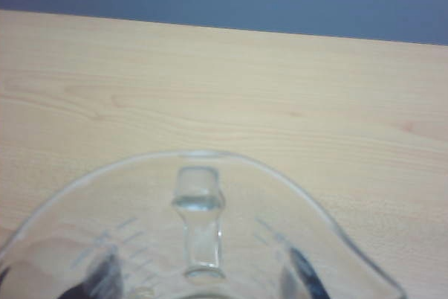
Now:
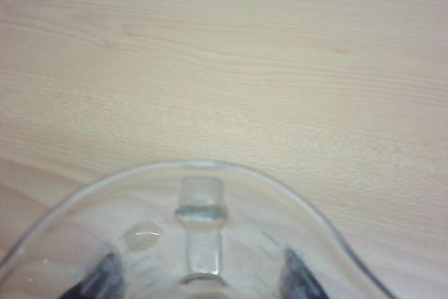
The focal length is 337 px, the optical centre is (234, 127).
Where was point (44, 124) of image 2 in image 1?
[50, 198]
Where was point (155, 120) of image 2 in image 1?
[143, 188]
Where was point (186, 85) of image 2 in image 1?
[167, 154]
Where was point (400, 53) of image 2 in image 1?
[342, 114]
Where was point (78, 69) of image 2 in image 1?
[74, 143]
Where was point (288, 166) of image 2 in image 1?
[251, 224]
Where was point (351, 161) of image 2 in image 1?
[299, 216]
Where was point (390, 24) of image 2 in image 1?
[336, 86]
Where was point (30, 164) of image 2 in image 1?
[42, 235]
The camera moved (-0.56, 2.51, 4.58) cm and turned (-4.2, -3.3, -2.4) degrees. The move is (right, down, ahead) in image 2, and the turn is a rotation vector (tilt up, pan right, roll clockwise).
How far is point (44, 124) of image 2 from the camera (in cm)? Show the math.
Match in image 1: (50, 198)
Lens distortion: small
With the camera's turn undone = (50, 198) rotated by (4.2, 3.3, 2.4) degrees = (74, 164)
Disparity in y = 164 − 124 = 40 px
Pixels from centre = 164 − 127 = 37 px
Depth = (focal length × move down − pixels from centre × move ahead) ÷ disparity = (337 × 2.51 − 37 × 4.58) ÷ 40 = (845.87 − 169.46) ÷ 40 = 676.41 ÷ 40 = 16.9 cm
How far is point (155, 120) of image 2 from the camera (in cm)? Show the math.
Match in image 1: (143, 188)
Lens distortion: small
With the camera's turn undone = (143, 188) rotated by (4.2, 3.3, 2.4) degrees = (162, 159)
Disparity in y = 159 − 120 = 39 px
Pixels from centre = 159 − 127 = 32 px
Depth = (focal length × move down − pixels from centre × move ahead) ÷ disparity = (337 × 2.51 − 32 × 4.58) ÷ 39 = (845.87 − 146.56) ÷ 39 = 699.31 ÷ 39 = 17.9 cm
